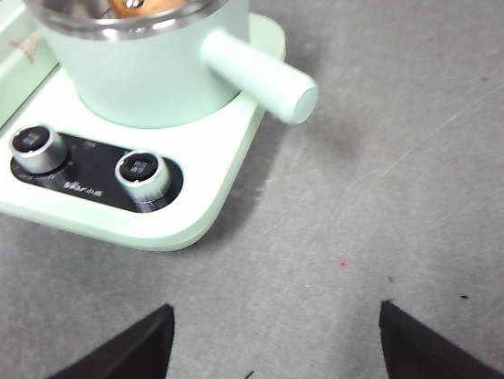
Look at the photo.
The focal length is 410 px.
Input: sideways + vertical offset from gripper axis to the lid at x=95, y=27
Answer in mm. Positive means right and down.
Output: -111, -89
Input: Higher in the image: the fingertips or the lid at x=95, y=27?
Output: the lid at x=95, y=27
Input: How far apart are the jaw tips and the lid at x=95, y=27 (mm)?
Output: 226
